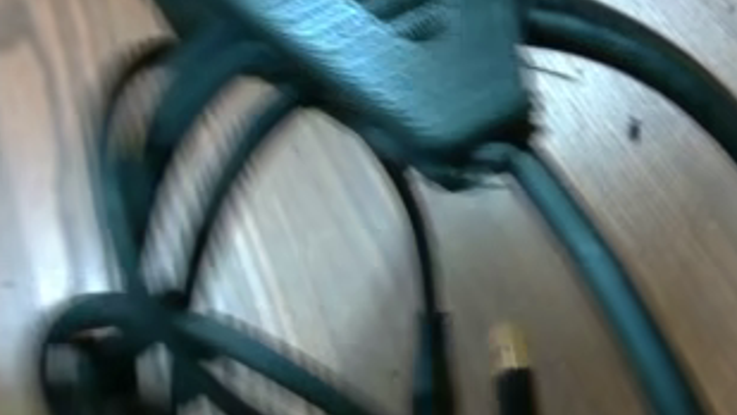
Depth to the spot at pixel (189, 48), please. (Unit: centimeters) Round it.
It's about 13 cm away.
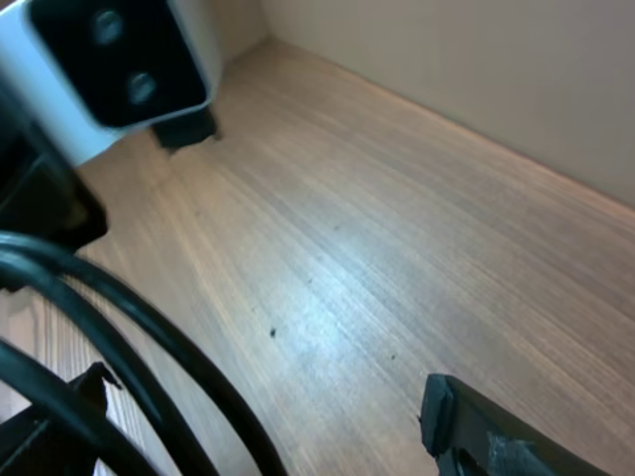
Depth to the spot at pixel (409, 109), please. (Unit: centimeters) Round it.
It's about 61 cm away.
